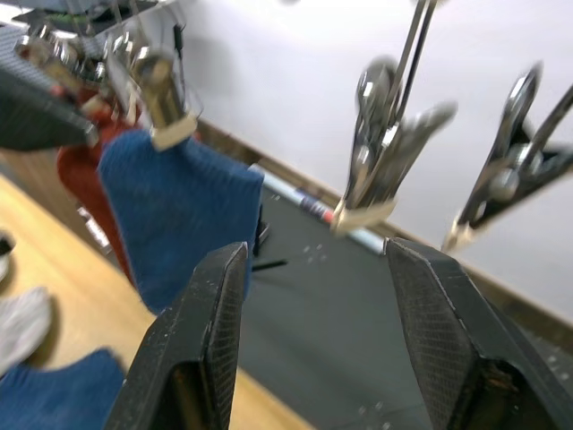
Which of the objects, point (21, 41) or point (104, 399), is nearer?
point (21, 41)

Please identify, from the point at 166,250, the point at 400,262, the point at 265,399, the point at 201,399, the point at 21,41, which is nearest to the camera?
the point at 201,399

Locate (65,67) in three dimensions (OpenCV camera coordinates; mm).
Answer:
(-96, -62, 150)

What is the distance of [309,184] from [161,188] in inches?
44.08

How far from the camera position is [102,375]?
25.8 centimetres

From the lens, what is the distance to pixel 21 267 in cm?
34.0

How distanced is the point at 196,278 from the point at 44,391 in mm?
265

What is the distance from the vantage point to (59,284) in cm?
32.8

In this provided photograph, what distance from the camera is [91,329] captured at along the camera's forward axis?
30.0 cm

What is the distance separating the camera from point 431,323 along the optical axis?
0.073m

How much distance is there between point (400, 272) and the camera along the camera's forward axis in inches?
3.60

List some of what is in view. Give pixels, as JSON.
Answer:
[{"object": "free clips", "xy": [375, 170]}]

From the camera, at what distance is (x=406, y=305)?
87 mm

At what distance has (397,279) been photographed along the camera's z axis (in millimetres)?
95

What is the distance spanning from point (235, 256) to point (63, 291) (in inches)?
12.31

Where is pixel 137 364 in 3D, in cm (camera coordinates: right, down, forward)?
(-2.7, 2.7, 6.1)

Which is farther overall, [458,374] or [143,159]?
[143,159]

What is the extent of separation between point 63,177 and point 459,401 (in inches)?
7.25
